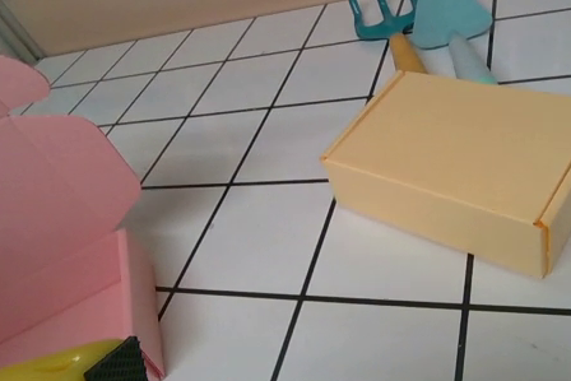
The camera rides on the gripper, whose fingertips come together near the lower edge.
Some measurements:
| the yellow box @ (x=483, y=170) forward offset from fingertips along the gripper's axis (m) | 0.185 |
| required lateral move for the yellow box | right |
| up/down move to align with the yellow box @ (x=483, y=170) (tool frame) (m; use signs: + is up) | -0.048 |
